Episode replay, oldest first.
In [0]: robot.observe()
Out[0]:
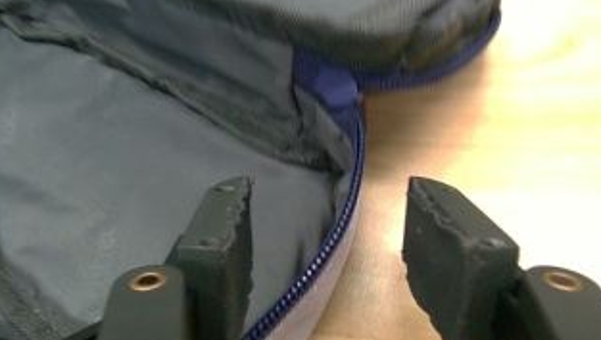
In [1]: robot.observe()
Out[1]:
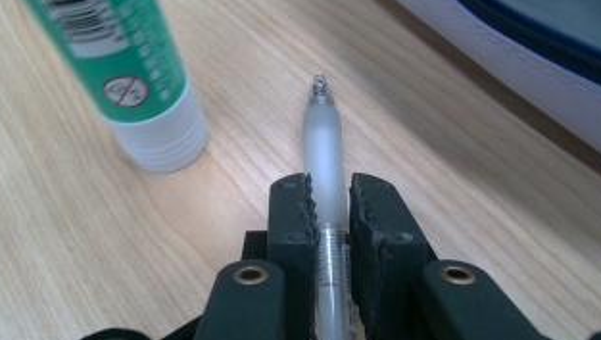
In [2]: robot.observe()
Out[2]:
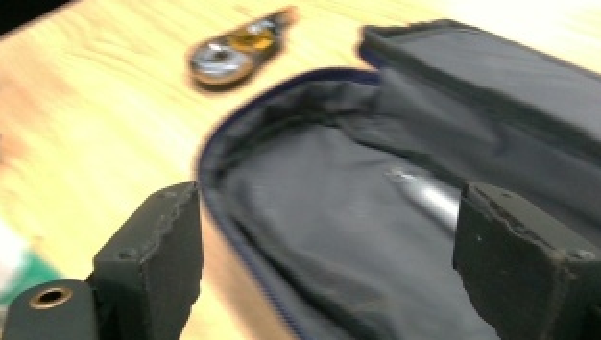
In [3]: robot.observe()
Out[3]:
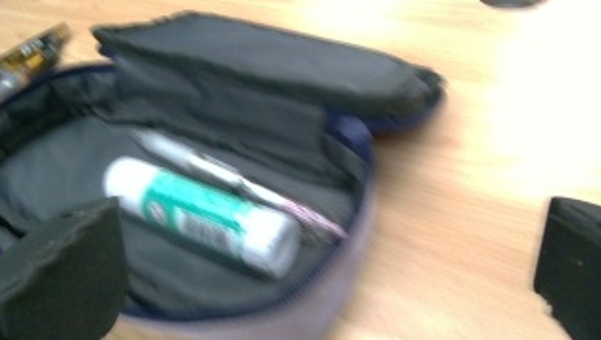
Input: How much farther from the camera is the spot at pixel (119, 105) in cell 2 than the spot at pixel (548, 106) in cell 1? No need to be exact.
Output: 186 millimetres
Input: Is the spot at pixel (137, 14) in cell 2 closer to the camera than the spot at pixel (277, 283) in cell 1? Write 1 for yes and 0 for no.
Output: 0
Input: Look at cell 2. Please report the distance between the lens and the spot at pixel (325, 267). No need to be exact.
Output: 177 millimetres
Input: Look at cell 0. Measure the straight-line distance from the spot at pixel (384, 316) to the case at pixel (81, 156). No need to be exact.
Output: 128 millimetres
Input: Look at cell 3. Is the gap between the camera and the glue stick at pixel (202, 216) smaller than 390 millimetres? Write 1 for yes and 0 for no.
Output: 1
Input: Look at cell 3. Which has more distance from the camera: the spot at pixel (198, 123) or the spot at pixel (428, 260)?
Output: The spot at pixel (198, 123)
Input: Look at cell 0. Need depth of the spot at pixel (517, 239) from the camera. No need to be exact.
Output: 128 millimetres
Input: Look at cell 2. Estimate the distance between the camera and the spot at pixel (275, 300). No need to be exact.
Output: 148 millimetres
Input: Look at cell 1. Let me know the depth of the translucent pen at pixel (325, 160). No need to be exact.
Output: 100 millimetres
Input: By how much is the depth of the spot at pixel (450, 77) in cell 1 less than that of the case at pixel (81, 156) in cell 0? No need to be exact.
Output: 22 millimetres
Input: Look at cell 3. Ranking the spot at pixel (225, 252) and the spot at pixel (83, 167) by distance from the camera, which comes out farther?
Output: The spot at pixel (83, 167)
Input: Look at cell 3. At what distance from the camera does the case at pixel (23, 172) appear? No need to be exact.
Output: 234 millimetres
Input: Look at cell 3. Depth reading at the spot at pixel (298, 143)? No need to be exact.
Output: 214 millimetres
